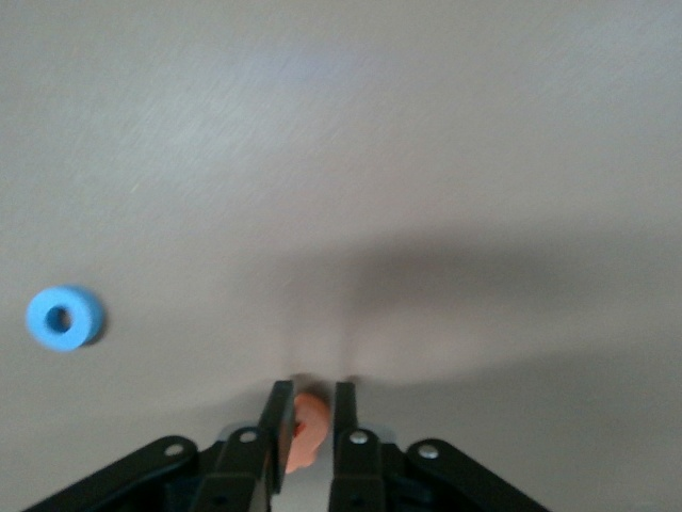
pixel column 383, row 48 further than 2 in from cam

Yes

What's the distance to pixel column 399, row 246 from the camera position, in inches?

6.2 in

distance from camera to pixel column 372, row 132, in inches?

6.0 in

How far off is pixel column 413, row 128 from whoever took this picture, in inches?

6.0 in

